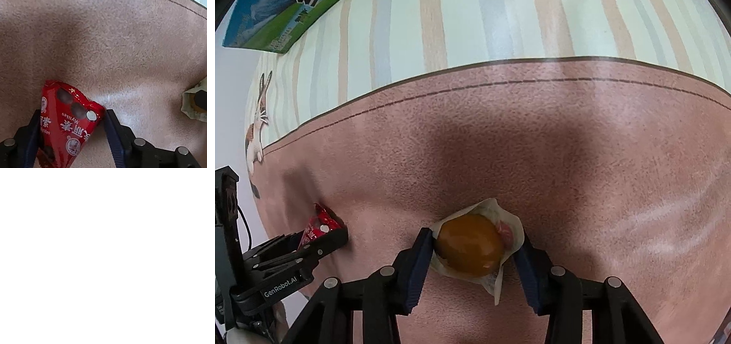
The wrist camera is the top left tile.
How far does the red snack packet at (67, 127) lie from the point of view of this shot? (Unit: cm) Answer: 8.4 cm
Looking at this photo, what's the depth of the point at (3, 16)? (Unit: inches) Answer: 3.2 in
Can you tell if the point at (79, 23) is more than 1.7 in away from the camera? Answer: yes
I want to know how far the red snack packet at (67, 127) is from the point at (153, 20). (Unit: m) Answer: 0.107 m
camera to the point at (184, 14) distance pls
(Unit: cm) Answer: 12.8 cm
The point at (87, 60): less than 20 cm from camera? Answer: yes
